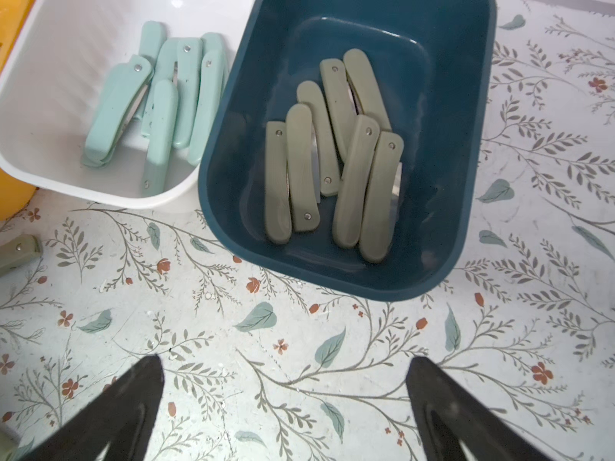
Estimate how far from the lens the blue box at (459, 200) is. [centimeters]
17 centimeters
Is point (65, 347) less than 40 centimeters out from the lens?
yes
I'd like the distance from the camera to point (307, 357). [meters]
0.20 meters
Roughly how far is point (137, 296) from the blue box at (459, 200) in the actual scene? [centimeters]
25 centimeters
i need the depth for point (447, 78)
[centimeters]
22 centimeters
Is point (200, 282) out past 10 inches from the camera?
no
